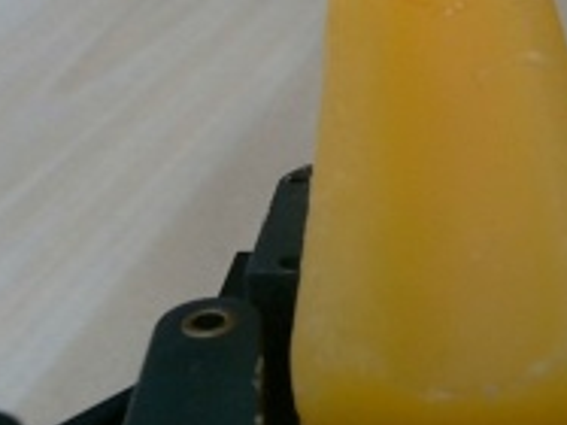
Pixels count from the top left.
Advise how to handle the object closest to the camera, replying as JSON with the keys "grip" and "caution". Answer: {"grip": "close the jaws evenly on its opposite long sides", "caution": "use moderate force, as its smooth surface could slip or get marked"}
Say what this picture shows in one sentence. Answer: A smooth yellow-orange object with rounded edges fills the right side of a close-up view, next to dark gripper parts and above a pale, wood-grained surface.
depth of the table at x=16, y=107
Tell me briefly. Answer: The table at x=16, y=107 sits about 0.228m away.
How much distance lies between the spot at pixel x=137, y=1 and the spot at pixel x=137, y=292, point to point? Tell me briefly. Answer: roughly 0.124m
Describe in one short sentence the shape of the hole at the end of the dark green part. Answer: The hole is round.
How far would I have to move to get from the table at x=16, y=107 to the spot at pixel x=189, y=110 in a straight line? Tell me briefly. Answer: I get 0.058m.
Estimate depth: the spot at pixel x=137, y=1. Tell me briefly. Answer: It's 0.252m away.
